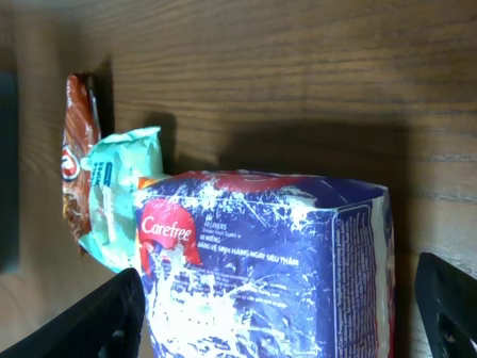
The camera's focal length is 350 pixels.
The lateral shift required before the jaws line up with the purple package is 0.1 centimetres left.
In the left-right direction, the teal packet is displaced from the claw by 10.8 centimetres left.
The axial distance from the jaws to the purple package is 3.2 centimetres.
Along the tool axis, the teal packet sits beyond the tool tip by 15.8 centimetres.
